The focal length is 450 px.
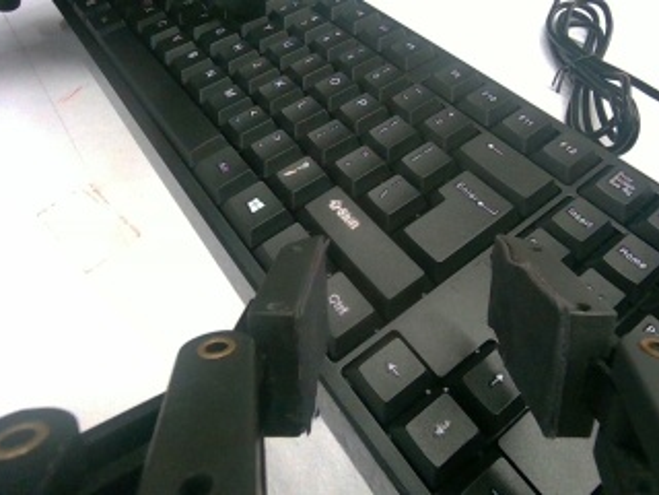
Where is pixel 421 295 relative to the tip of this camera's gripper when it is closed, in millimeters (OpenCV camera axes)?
(8, 8, 21)

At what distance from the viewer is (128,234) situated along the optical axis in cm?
17.9

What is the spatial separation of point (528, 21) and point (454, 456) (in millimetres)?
237

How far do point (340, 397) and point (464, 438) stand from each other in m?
0.033

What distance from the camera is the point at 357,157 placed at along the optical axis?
159 millimetres

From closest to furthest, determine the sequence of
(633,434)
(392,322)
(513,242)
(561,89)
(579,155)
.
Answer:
(633,434) < (513,242) < (392,322) < (579,155) < (561,89)

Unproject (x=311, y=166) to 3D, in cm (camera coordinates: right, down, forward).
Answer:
(-0.6, -2.9, 16.0)

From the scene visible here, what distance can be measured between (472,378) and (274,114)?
12.8 cm

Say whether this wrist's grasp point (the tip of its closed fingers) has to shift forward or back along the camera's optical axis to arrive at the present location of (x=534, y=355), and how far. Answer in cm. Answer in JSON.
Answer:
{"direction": "back", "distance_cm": 3.4}

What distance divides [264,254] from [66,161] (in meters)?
0.121

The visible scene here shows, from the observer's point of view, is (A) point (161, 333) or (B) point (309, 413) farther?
(A) point (161, 333)

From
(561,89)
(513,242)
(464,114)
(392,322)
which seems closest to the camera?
(513,242)

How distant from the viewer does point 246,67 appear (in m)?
0.199

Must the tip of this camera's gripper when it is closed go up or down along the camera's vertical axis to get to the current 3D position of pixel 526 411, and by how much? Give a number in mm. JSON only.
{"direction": "down", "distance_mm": 35}

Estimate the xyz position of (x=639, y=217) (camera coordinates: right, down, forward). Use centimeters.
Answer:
(9.8, -0.9, 13.3)

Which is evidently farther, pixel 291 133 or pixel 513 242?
pixel 291 133

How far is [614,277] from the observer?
0.122m

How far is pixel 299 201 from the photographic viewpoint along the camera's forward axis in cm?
15.5

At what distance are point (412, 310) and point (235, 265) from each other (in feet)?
0.200

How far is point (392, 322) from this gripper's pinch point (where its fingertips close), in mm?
21

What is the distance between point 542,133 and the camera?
156mm

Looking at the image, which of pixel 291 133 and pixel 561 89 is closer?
pixel 291 133

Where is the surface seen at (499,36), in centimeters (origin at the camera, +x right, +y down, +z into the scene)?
(9.2, -11.4, 23.3)

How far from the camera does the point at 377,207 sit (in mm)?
146

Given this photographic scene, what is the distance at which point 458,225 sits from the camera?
0.138m

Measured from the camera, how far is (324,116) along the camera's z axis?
0.176m

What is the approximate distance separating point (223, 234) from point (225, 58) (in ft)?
0.314
